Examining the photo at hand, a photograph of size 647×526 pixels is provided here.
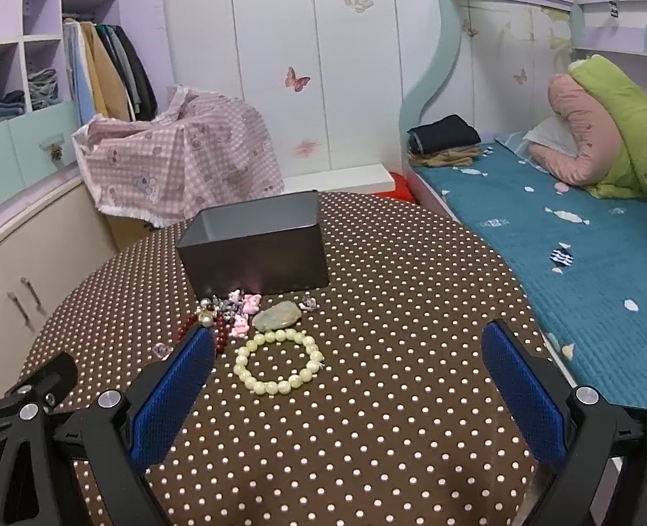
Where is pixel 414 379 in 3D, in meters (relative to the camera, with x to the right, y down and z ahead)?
(0.064, 0.084, 0.222)

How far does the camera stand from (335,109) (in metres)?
1.561

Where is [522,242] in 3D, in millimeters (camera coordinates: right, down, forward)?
(560, -48, 822)

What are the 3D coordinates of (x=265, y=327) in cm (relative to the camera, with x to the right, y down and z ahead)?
(-5.1, 5.6, 28.6)

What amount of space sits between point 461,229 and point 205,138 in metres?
0.914

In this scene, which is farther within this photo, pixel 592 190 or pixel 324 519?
pixel 592 190

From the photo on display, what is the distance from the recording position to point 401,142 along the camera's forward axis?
1634 mm

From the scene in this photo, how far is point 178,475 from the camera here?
6.90 inches

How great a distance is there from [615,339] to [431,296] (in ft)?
1.733

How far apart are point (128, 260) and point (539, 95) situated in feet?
6.699

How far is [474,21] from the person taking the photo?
1.262 m

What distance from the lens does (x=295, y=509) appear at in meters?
0.153

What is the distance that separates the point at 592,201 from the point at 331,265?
118.0 cm

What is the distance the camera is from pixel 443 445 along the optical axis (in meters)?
0.173

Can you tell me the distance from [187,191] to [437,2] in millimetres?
1492

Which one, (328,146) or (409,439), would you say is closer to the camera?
(409,439)

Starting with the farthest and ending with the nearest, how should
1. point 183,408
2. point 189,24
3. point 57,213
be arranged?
point 189,24 > point 57,213 > point 183,408

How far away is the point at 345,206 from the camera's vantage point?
1.621 feet

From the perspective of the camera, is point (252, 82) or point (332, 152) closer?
point (252, 82)

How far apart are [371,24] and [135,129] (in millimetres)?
1191

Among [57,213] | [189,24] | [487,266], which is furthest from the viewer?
[189,24]

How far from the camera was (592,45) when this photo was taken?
1.095m

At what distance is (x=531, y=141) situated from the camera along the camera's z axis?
1.292m
